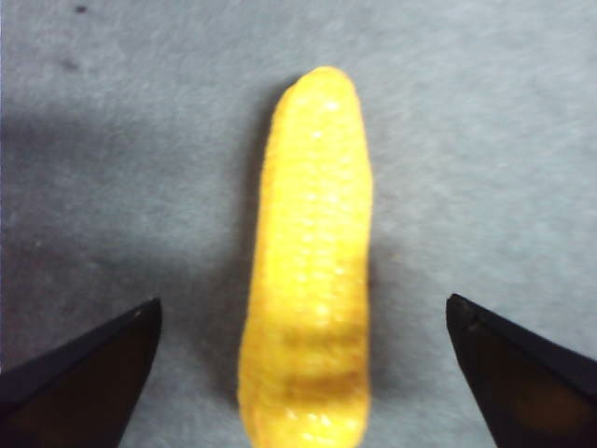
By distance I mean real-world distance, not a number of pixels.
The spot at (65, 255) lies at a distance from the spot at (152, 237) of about 1.3 in.
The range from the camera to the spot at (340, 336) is 5.1 in.
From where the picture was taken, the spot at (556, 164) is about 6.9 in away.
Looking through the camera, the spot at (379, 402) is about 6.5 in away.
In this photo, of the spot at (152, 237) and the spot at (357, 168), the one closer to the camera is the spot at (357, 168).
